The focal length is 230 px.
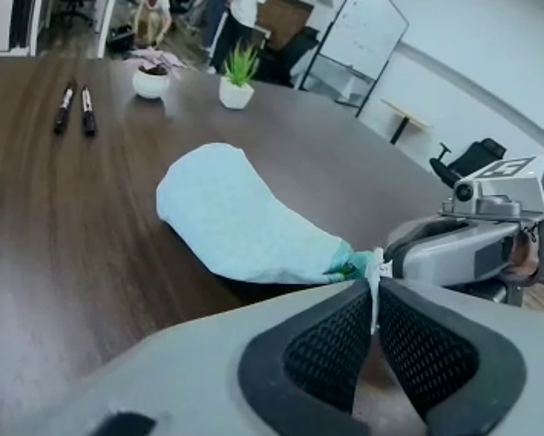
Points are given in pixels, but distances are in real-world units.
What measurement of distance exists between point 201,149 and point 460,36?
3.143m

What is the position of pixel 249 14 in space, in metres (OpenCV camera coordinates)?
(-0.464, -2.222, 2.144)

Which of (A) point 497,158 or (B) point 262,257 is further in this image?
(A) point 497,158

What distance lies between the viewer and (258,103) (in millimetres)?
523

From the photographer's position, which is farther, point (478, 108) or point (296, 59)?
point (296, 59)

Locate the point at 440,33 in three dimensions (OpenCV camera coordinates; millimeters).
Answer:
(1807, -2168, 1647)

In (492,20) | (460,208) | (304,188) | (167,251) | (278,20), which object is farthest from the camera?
(278,20)

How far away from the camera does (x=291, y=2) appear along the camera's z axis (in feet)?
9.962

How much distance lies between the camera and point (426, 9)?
1.637 meters

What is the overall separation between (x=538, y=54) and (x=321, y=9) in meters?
3.150

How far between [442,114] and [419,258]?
300.4 centimetres

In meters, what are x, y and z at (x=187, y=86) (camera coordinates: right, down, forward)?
(-0.190, -0.254, 0.454)

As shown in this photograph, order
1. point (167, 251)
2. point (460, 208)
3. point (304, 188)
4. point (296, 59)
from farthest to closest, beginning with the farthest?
point (296, 59)
point (304, 188)
point (167, 251)
point (460, 208)

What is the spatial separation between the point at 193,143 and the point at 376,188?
1.080 ft

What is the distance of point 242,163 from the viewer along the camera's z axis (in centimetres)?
23.9

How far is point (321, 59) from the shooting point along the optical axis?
2423mm

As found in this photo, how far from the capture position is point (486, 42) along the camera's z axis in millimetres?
1311

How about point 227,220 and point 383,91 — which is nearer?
point 227,220

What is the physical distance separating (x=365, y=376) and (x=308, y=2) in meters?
4.403

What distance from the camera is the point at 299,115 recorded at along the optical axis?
565 millimetres

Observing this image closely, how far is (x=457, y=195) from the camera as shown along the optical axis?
0.169 metres

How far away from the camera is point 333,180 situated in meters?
0.389

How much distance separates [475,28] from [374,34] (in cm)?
127.1
